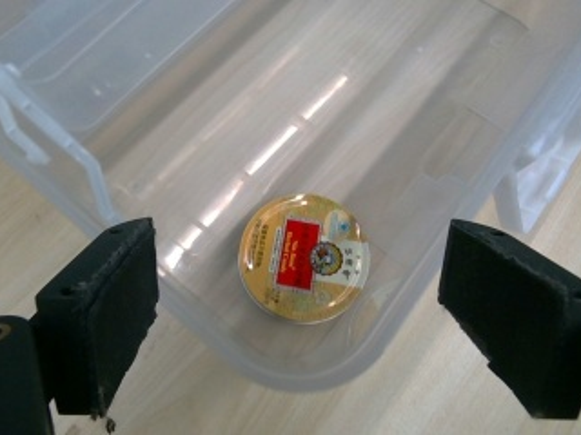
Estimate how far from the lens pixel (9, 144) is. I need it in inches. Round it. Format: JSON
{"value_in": 10}

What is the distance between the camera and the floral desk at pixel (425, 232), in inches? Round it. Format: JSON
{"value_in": null}

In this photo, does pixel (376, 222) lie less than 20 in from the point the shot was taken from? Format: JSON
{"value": true}

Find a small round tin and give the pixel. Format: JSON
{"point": [304, 256]}

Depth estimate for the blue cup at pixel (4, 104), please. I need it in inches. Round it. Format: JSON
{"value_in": null}

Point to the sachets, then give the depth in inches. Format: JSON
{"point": null, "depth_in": null}

